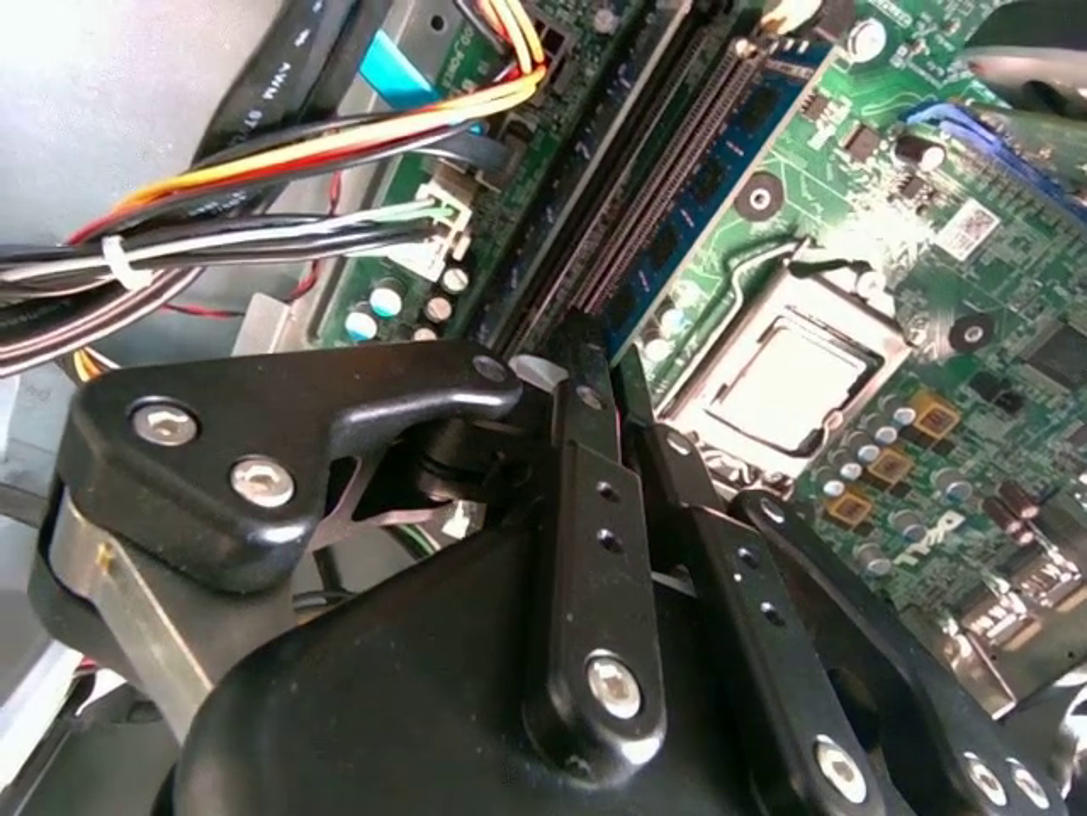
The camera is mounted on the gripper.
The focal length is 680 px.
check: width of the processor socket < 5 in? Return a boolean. True
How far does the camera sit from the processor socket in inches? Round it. About 7 in
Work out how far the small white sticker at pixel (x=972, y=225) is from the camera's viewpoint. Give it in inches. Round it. About 7 in
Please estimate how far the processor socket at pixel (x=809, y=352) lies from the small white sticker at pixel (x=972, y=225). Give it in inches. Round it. About 2 in
